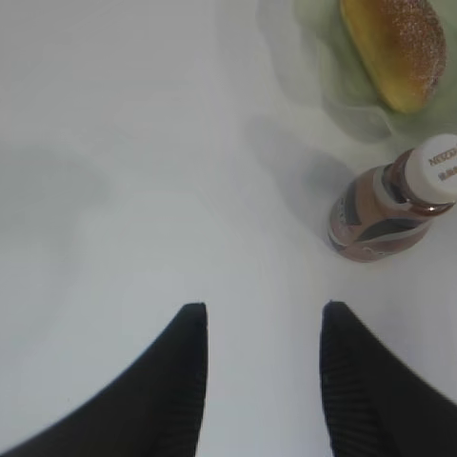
Please estimate how far the bottle lies ahead of the gripper tips along its pointing axis. Round it. About 0.15 m.
What lateral offset do the fingertips have to make up to be aligned with the bottle? Round it. Right by 0.07 m.
